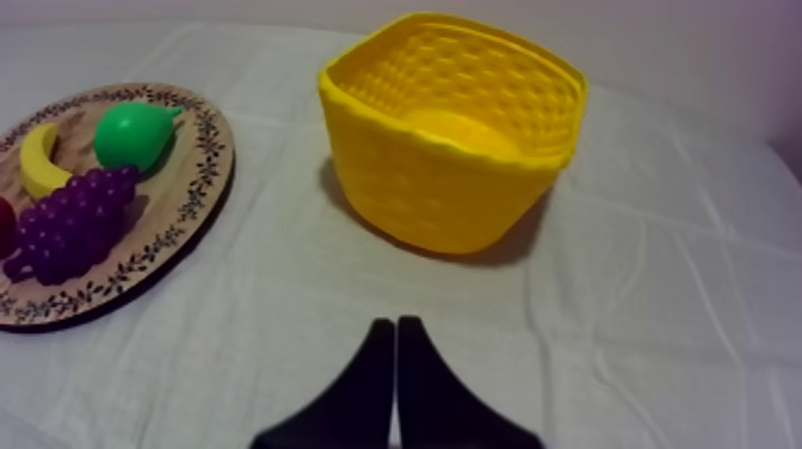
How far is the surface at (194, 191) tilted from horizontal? 9°
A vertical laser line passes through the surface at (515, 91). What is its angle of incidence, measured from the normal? 83°
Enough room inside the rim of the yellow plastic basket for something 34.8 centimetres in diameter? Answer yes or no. no
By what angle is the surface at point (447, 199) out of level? 84°
